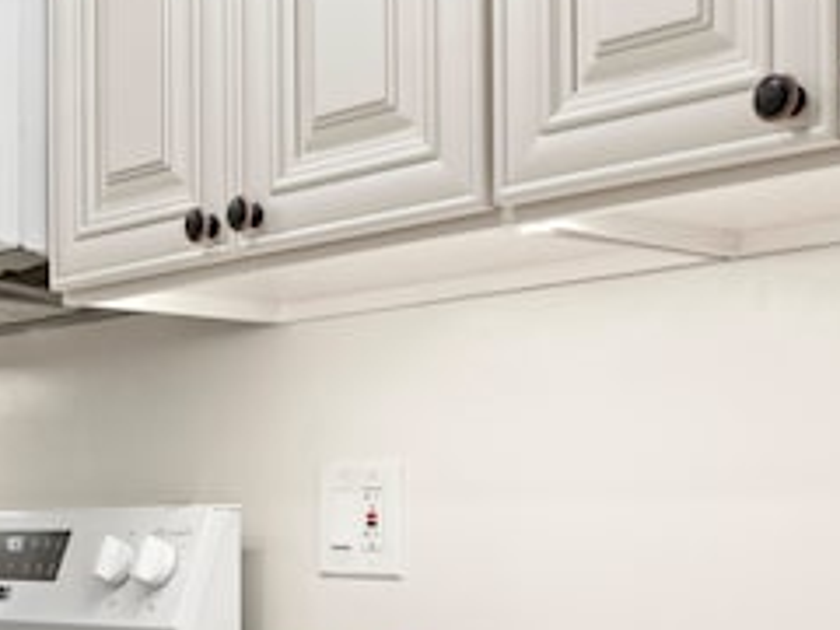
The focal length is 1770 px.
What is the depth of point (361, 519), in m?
1.968
